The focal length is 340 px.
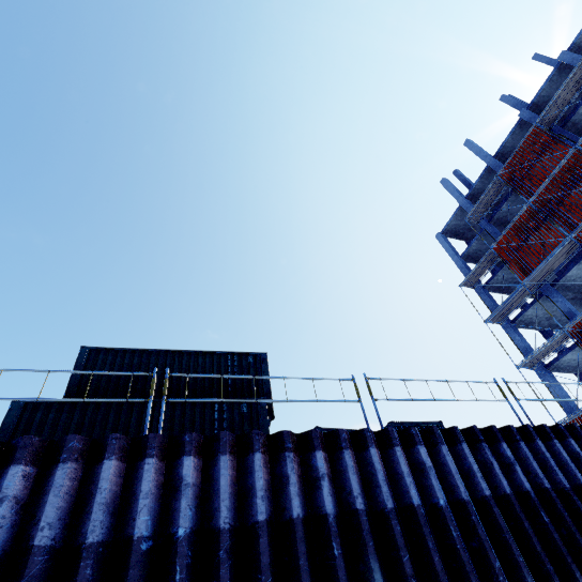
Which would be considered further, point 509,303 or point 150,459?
point 509,303

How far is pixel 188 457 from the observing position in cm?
490

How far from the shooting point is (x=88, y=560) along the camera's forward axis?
387 cm

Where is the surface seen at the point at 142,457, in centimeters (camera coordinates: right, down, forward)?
(-202, 228, 477)

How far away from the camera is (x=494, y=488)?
6049 millimetres

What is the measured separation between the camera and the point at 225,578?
407 cm

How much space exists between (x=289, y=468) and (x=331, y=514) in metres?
0.84

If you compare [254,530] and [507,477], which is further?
[507,477]

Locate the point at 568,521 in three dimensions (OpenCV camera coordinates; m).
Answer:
(4.88, 4.05, 5.86)

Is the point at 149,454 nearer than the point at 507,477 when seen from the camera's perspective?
Yes

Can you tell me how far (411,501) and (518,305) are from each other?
24.4 metres

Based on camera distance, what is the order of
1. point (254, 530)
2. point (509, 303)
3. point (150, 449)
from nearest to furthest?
point (254, 530) → point (150, 449) → point (509, 303)

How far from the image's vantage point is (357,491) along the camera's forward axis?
5.22 m

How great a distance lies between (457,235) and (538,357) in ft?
52.6

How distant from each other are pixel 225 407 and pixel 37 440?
209 inches

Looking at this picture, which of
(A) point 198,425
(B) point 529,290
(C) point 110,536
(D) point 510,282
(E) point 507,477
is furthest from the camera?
(D) point 510,282

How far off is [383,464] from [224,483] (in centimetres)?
272

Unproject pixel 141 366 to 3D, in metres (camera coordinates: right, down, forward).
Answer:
(-4.81, 2.45, 11.26)

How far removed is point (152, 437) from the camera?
4955mm

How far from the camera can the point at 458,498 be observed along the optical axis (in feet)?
18.6

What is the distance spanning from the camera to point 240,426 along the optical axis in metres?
9.28

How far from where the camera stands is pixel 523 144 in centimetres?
2399

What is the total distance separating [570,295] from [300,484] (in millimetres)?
27853
